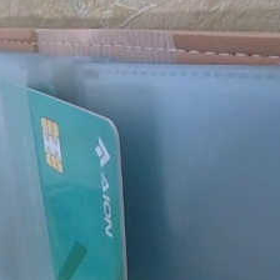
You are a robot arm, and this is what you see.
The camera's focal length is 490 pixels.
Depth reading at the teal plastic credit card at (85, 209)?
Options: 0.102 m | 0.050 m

0.102 m

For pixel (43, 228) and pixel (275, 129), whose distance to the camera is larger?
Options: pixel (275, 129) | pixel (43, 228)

pixel (43, 228)

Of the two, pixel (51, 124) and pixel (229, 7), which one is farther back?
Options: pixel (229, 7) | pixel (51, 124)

pixel (51, 124)

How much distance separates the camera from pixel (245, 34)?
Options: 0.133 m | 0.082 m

0.082 m

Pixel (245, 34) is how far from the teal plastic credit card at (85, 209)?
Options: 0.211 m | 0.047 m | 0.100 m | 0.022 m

0.047 m

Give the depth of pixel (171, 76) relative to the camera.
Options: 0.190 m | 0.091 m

0.091 m

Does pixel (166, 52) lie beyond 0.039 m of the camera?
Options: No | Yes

Yes

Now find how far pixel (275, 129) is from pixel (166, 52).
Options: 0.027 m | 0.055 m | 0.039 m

0.027 m

